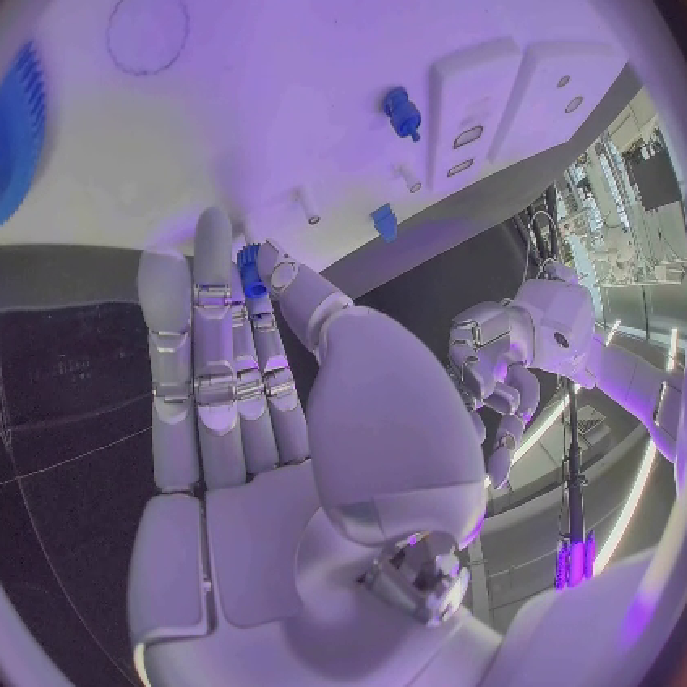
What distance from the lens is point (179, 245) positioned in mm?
100

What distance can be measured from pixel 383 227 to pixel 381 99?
0.10 m

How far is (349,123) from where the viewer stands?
84 mm

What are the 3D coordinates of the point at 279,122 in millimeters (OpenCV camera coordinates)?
(-24, -72, 68)

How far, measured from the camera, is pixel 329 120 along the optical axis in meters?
0.08

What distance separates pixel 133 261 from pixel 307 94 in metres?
0.12

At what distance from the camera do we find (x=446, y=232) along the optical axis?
0.38 metres

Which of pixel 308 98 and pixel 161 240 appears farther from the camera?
pixel 161 240

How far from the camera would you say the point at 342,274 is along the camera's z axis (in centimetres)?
34.8

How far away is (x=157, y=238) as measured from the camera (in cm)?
8.5

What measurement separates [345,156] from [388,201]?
0.08 m

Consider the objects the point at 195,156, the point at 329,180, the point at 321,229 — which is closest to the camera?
the point at 195,156

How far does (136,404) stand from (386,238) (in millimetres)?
686

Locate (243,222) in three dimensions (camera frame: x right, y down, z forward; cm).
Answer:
(-6.0, -6.0, 11.6)

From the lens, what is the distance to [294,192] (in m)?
0.12

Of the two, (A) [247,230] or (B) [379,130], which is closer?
(B) [379,130]

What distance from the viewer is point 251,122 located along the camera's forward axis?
6.2cm
